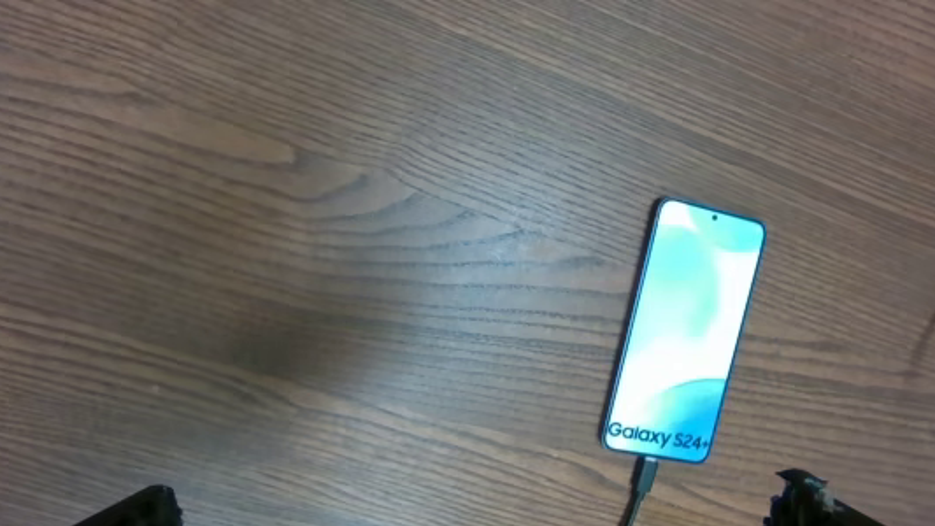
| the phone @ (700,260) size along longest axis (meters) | 0.155 |
